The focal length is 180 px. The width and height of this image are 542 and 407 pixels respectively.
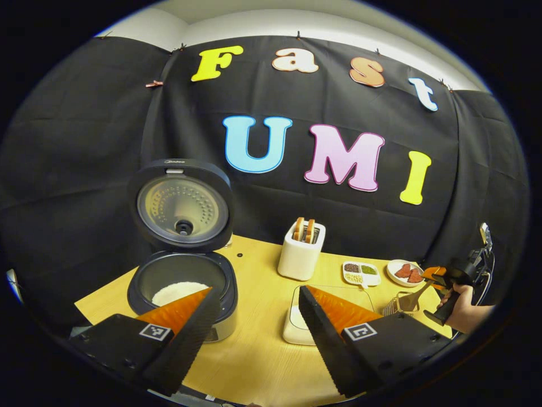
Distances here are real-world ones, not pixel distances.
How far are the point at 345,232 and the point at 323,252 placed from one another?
0.499 ft

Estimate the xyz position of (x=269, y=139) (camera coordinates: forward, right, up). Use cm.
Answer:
(78.0, -0.3, 32.9)

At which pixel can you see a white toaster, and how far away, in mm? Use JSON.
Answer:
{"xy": [300, 254], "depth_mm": 533}

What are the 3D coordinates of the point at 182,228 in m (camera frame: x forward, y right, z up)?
(0.368, -0.200, -0.064)

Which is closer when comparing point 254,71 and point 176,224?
point 176,224

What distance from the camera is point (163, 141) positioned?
0.829 m

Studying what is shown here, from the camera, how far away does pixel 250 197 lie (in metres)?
0.856

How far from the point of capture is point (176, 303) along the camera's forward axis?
100mm

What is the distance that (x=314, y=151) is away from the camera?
2.476 feet

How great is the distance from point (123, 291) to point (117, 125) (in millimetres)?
866

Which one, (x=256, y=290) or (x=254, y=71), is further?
(x=254, y=71)

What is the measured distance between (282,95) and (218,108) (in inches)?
12.83

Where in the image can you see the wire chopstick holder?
(394,305)

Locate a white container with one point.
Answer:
(294, 325)

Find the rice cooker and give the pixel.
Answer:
[180, 294]

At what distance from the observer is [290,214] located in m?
0.832

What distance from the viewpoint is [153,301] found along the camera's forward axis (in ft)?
0.937

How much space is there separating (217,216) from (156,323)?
0.314 m

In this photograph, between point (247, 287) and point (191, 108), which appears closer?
point (247, 287)

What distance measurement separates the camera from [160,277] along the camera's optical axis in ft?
1.113

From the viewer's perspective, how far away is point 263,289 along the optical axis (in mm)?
501
